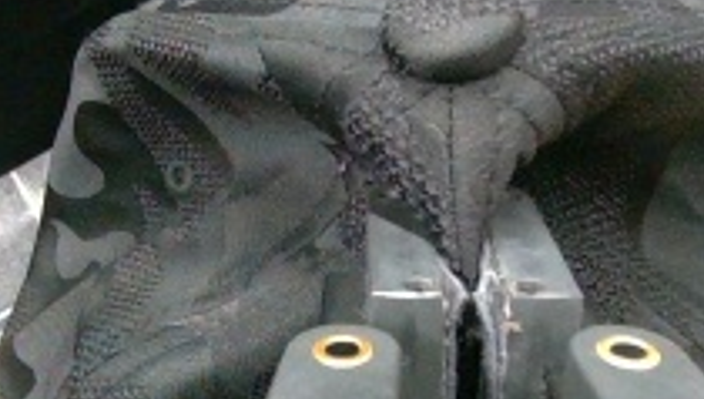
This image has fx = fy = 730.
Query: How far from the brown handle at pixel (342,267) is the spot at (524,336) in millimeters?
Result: Brown handle not visible
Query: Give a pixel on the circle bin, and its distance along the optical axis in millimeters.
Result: Can't see any circle bin
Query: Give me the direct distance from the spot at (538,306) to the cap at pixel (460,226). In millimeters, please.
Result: Approximately 16 mm
